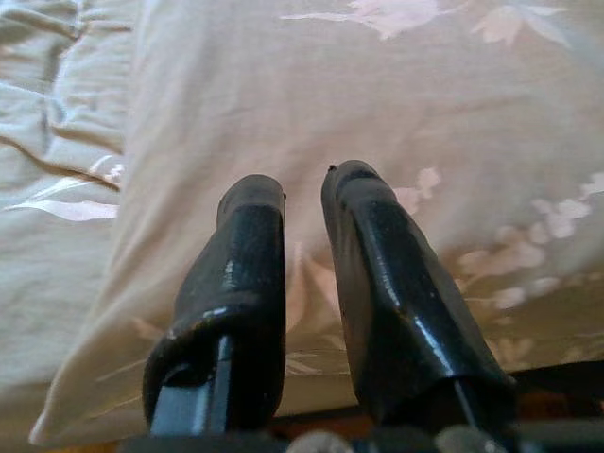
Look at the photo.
point (x=502, y=139) depth (metres)	0.204
point (x=496, y=33) depth (metres)	0.227
point (x=141, y=152) depth (metres)	0.211
point (x=319, y=284) depth (metres)	0.193
point (x=271, y=111) depth (metres)	0.214
point (x=584, y=88) depth (metres)	0.211
